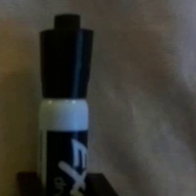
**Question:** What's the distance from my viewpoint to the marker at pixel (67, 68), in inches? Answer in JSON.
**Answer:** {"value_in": 6.1}

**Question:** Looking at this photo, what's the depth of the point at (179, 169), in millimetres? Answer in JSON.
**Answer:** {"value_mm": 173}

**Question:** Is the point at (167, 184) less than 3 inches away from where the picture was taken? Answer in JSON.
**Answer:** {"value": false}

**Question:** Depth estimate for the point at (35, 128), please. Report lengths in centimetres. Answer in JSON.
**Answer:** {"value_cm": 17.6}

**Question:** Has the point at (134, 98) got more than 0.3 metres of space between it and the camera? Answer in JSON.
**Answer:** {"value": false}

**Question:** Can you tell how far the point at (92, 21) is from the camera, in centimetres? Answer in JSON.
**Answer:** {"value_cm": 17.7}

